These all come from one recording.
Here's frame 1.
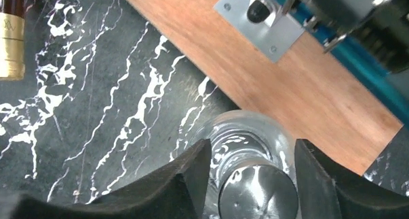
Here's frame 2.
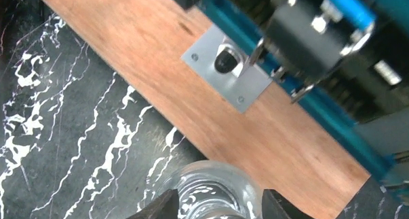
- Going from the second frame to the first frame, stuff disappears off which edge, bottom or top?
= top
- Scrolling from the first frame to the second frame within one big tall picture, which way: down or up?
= up
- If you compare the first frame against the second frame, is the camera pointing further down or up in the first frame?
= down
